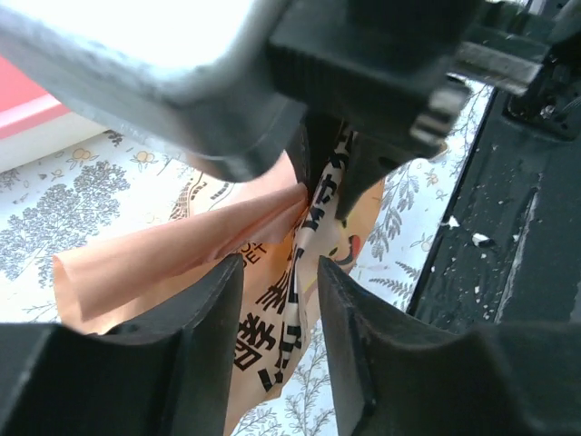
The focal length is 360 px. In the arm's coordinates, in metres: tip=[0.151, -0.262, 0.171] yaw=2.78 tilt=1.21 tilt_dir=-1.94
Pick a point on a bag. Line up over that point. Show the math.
Bag: pixel (112, 281)
Going straight down, the gripper lands at: (279, 272)
Offset right in the image ~ -0.050 m
Offset up in the image ~ -0.015 m
Image right, in the arm's axes = (cos(yaw), sin(yaw)) = (cos(2.78), sin(2.78)) = (-0.935, 0.354)
Image up, in the arm's axes = (-sin(yaw), cos(yaw)) = (-0.354, -0.935)
Move = offset right * image right + offset up * image up = -0.050 * (-0.935, 0.354) + (-0.015) * (-0.354, -0.935) = (0.052, -0.004) m
New position = tip + move = (0.151, -0.262) + (0.052, -0.004) = (0.203, -0.266) m
Length of the move = sqrt(0.052**2 + (-0.004)**2) = 0.052 m
Lined up before the move (within 0.02 m)? 0.052 >= 0.02, so no
